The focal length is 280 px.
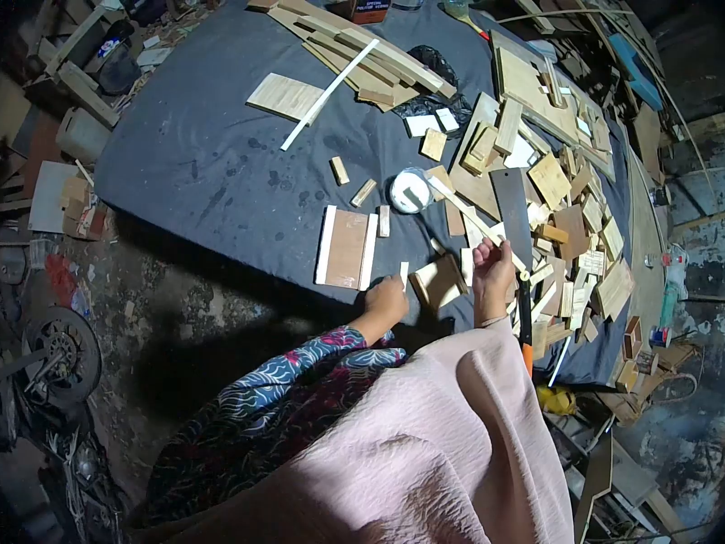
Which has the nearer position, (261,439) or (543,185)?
(261,439)

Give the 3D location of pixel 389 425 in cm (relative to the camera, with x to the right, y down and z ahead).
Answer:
(2.2, 12.6, 20.3)

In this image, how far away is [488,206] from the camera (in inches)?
23.88

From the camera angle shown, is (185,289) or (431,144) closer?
(431,144)

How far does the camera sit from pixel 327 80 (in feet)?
1.77

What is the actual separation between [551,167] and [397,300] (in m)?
0.57

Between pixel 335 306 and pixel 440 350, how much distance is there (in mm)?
928

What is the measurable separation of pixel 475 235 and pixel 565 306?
365 mm

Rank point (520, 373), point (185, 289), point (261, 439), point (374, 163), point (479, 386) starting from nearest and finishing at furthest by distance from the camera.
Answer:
point (261, 439)
point (479, 386)
point (520, 373)
point (374, 163)
point (185, 289)

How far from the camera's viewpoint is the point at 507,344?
1.230 ft

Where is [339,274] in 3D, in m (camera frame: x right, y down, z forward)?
(-0.044, 0.005, 0.547)

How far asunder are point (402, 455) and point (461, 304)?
0.47 meters

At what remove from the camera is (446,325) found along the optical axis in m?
0.59

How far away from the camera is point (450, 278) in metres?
0.59

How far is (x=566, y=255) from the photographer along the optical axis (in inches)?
24.91

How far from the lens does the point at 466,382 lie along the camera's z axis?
0.32m

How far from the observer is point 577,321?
634 mm

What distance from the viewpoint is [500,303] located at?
0.41 meters

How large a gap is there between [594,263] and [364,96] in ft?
2.60

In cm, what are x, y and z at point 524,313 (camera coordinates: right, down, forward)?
(40.7, 10.3, 60.8)

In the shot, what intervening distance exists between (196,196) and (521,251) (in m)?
0.74

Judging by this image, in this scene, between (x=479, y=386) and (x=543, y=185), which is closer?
(x=479, y=386)

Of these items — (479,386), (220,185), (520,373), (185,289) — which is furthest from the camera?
(185,289)
